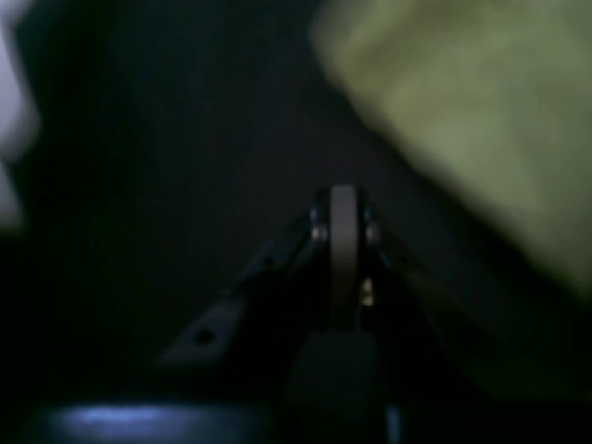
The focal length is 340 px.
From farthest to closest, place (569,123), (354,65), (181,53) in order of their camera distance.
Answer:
(181,53), (354,65), (569,123)

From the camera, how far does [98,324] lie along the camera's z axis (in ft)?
1.128

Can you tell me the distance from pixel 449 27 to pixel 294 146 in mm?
125

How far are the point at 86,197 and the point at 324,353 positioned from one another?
0.951ft

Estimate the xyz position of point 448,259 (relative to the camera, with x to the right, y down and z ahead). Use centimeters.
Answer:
(9.0, 2.2, 18.6)

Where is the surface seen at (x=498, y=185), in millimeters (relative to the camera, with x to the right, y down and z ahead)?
(113, -21, 174)

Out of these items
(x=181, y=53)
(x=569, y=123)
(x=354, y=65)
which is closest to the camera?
(x=569, y=123)

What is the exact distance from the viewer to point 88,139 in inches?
14.33

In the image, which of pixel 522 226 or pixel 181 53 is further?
pixel 181 53

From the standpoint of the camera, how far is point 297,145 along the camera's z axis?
245 millimetres

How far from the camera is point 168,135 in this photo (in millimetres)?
315

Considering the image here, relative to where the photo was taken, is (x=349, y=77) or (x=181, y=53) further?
(x=181, y=53)

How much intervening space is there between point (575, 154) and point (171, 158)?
0.973 ft

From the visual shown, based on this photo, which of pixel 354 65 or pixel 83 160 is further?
pixel 83 160

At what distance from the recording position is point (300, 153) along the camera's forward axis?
0.799 ft

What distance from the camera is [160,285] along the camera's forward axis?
30.1 cm

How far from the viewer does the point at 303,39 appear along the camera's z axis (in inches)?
9.96

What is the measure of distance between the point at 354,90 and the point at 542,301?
0.559ft

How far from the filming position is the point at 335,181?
0.227 metres

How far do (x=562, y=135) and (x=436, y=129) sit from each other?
2.61 inches

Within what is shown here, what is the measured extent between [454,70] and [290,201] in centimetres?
13.5

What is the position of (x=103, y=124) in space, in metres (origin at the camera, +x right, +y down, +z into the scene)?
(-0.186, -0.096, 0.357)

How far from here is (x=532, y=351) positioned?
0.160 metres
